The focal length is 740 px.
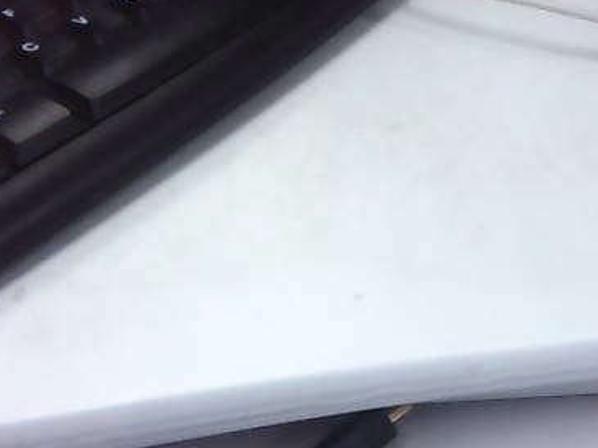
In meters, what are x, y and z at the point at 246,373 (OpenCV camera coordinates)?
(-0.011, 0.033, 0.169)

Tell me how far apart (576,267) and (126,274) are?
0.116m

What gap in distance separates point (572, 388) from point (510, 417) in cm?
3.6

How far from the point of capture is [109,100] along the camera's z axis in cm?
20.7

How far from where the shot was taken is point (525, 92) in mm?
250

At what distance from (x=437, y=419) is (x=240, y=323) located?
0.073m

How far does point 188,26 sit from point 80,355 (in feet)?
0.352

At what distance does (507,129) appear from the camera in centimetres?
23.5

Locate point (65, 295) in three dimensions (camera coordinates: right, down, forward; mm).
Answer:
(-55, 17, 188)

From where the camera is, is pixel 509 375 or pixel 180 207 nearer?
pixel 509 375

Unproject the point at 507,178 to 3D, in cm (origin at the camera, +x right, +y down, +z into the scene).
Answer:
(6.3, -1.4, 21.7)

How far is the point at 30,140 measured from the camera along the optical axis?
193 millimetres

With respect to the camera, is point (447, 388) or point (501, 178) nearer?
point (447, 388)

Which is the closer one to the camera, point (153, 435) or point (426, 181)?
point (153, 435)

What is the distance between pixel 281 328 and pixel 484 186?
7.8 cm

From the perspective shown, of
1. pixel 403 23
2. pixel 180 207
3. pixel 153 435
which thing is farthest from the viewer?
pixel 403 23

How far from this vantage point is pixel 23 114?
19.8 centimetres

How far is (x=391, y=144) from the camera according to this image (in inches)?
9.07

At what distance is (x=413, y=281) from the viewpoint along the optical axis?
188 mm

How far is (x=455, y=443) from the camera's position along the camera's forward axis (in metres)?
0.210

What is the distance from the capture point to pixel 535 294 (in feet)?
0.603

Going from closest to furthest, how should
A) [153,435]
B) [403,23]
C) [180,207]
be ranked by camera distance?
[153,435] → [180,207] → [403,23]

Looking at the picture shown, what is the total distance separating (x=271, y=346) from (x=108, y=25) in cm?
11.3
